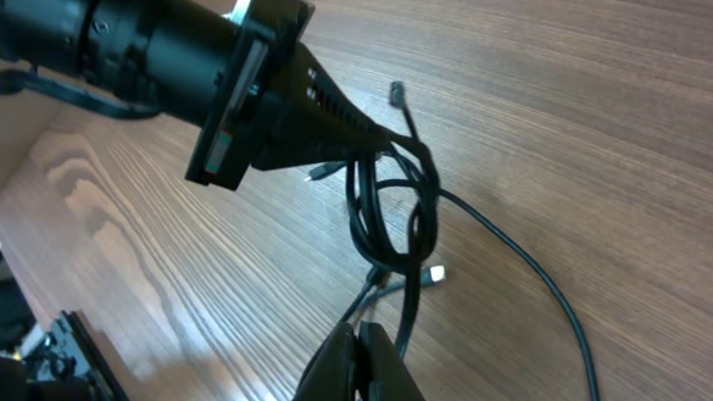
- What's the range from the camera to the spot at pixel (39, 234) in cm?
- ~65.3 cm.
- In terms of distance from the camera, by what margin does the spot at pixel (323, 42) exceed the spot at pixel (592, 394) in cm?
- ~24.1 cm.
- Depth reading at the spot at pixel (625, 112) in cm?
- ~34.0 cm.
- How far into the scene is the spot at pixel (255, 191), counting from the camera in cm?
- ~48.7 cm.
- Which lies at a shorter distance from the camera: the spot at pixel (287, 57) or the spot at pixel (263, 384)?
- The spot at pixel (287, 57).
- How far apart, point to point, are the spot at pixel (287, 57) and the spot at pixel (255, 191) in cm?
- ~31.3 cm.
